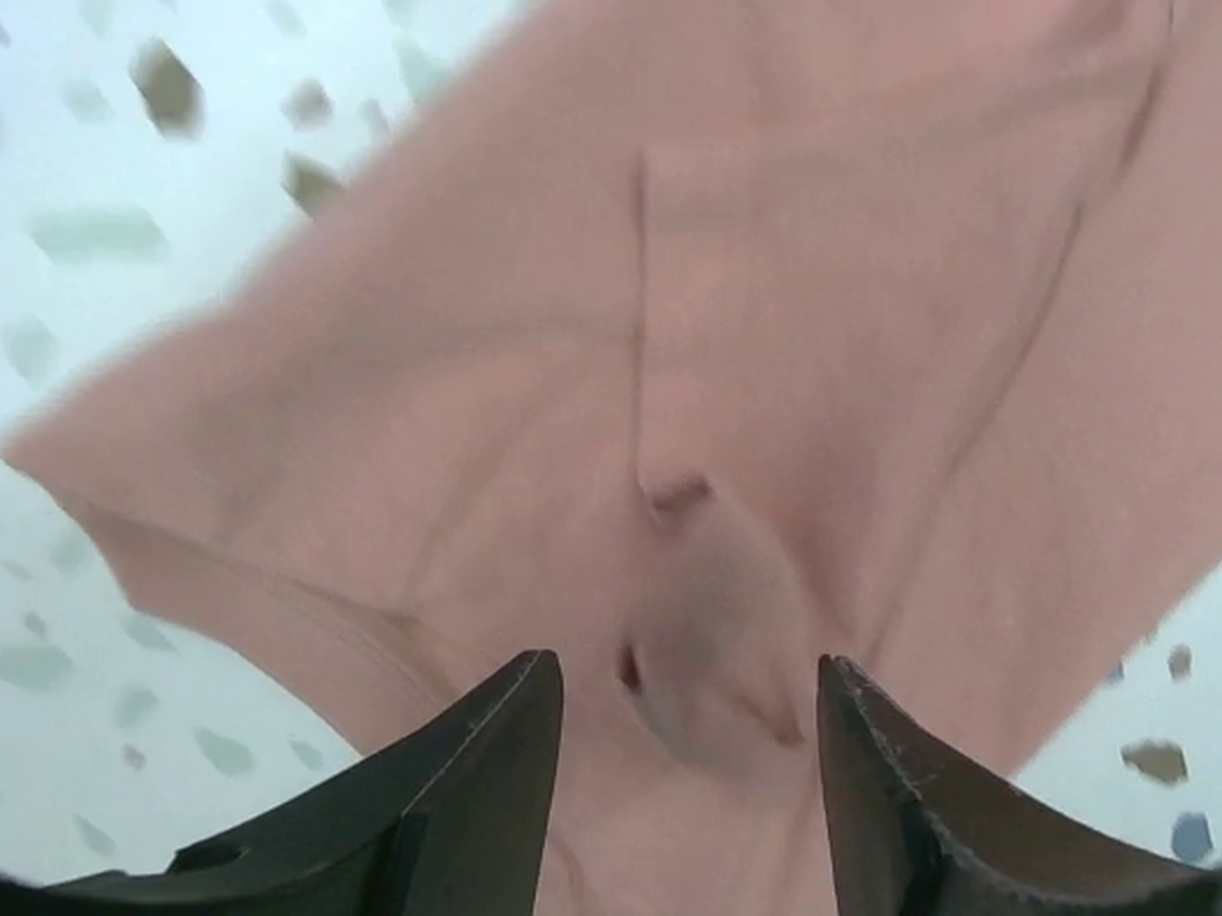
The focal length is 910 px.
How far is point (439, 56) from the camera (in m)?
0.217
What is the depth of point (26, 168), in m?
0.216
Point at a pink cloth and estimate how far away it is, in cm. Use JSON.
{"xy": [889, 316], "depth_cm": 22.7}
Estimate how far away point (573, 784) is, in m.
0.240
